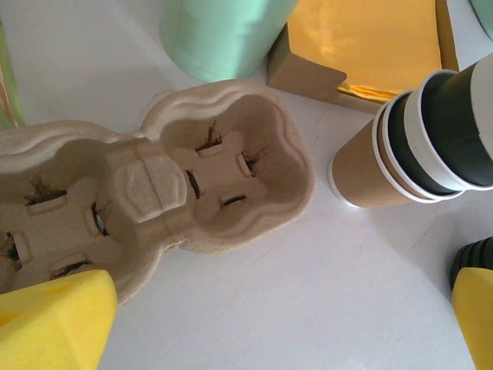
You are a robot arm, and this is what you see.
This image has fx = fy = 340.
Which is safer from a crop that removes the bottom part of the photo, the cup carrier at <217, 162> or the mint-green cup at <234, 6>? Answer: the mint-green cup
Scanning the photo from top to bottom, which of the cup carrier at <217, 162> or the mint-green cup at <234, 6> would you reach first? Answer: the mint-green cup
